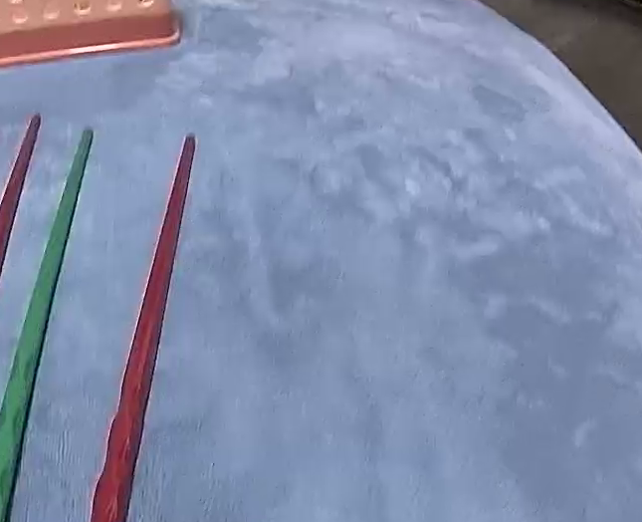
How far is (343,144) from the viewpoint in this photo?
0.912ft

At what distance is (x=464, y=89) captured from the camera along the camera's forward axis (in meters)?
0.358

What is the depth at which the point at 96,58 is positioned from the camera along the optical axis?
1.135ft

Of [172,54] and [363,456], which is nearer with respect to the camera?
[363,456]

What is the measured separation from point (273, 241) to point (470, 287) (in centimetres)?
7.0

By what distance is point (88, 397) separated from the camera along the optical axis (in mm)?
154

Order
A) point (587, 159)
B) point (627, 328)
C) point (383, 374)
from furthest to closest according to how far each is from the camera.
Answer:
point (587, 159) → point (627, 328) → point (383, 374)

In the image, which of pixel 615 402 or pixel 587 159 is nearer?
pixel 615 402

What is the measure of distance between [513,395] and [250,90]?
0.686 feet

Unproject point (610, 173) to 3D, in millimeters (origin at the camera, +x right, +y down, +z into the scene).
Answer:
(159, -55, 309)

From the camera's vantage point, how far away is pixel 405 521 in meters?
0.140

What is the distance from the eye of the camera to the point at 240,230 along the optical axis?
0.219m

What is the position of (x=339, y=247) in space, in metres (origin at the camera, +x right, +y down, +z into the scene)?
(0.007, -0.005, 0.218)

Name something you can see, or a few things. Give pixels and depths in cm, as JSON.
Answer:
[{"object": "blue mat", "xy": [435, 345], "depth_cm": 18.8}]

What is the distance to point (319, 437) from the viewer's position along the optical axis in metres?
0.155

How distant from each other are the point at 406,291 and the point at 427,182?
7.4 centimetres

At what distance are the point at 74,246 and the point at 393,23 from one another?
338mm

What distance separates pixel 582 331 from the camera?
20.6cm
